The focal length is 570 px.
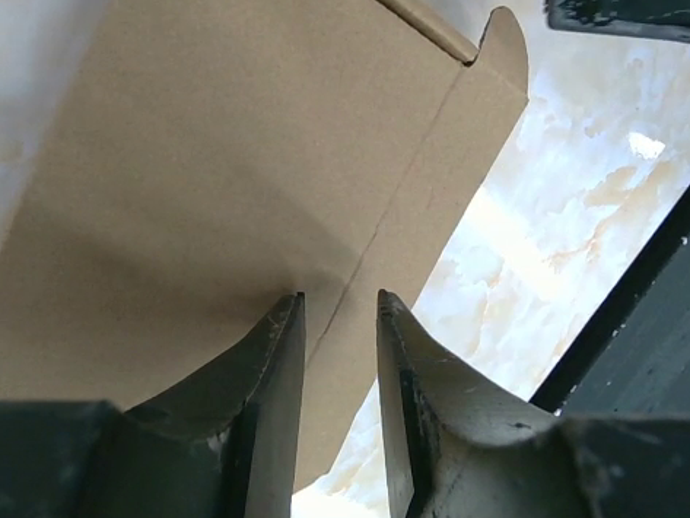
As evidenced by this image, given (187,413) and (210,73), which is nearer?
(187,413)

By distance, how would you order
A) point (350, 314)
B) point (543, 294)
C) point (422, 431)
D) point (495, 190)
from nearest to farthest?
1. point (422, 431)
2. point (350, 314)
3. point (495, 190)
4. point (543, 294)

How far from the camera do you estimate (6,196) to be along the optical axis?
0.436 feet

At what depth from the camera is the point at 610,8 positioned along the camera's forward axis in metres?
0.12

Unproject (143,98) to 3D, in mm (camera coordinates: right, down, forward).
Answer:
(-42, -33, 115)

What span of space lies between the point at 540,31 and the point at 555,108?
2.9 cm

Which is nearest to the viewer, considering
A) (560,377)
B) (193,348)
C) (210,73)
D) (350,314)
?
(210,73)

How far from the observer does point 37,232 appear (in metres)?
0.12

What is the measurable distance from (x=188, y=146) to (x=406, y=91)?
0.06 metres

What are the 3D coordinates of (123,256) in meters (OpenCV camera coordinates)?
(-0.049, -0.001, 0.125)

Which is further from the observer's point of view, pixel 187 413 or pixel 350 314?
pixel 350 314

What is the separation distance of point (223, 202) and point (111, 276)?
0.03 metres

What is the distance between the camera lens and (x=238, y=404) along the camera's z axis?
79mm

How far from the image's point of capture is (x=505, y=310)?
23.1 cm

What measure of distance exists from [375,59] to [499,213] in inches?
3.74

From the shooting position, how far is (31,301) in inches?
4.72

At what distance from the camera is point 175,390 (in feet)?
0.28

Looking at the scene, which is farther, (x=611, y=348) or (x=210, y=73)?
(x=611, y=348)

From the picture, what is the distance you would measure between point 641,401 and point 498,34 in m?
0.23

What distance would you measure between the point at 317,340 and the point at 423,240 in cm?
4.2

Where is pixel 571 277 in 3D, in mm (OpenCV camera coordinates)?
(96, 8, 243)

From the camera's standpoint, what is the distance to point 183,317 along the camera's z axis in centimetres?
13.7

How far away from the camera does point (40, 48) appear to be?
0.12 metres
